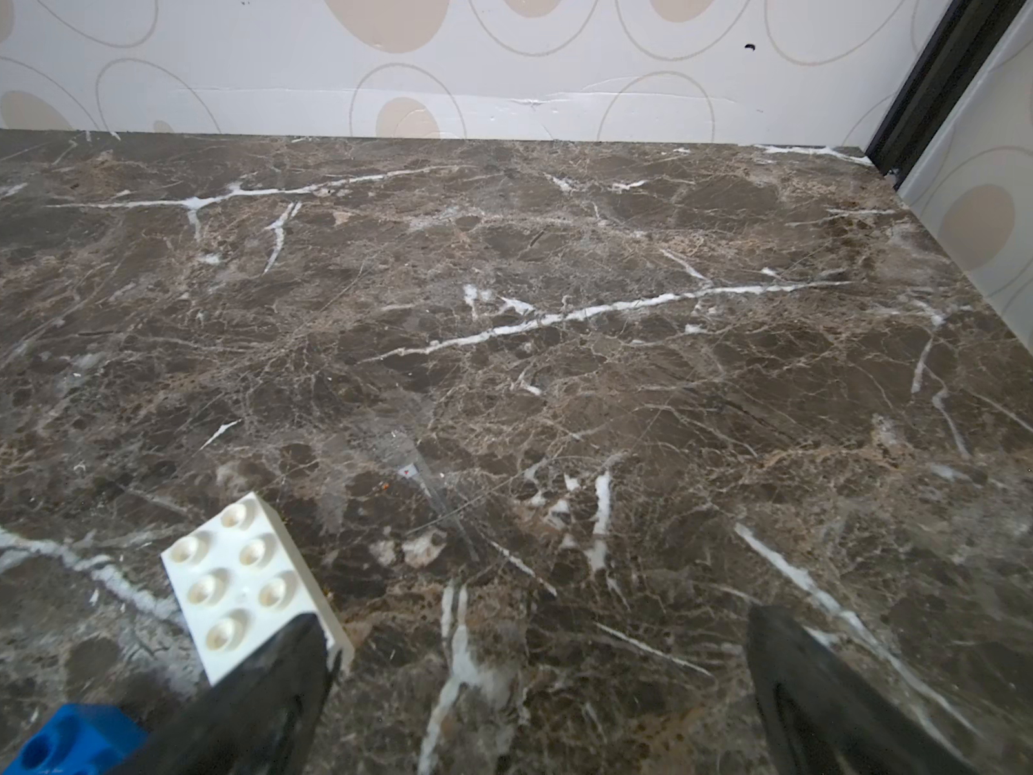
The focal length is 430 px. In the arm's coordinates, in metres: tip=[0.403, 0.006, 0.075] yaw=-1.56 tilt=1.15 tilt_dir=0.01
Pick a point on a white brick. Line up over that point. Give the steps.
White brick: at (248, 578)
Spot straight below the gripper: (537, 679)
Gap right in the picture ≈ -0.095 m
Gap up in the picture ≈ 0.022 m
Picture right, in the arm's axes = (cos(yaw), sin(yaw)) = (cos(-1.56), sin(-1.56)) = (0.011, -1.000)
Picture up, in the arm's axes = (-sin(yaw), cos(yaw)) = (1.000, 0.011)
Move = gap right · picture right + gap up · picture up = -0.095 · (0.011, -1.000) + 0.022 · (1.000, 0.011) = (0.021, 0.095) m
Goal = tip + move = (0.403, 0.006) + (0.021, 0.095) = (0.424, 0.101) m
Distance to move = √(0.021² + 0.095²) = 0.097 m
Already lined up (within 0.02 m)? 0.097 ≥ 0.02, so no
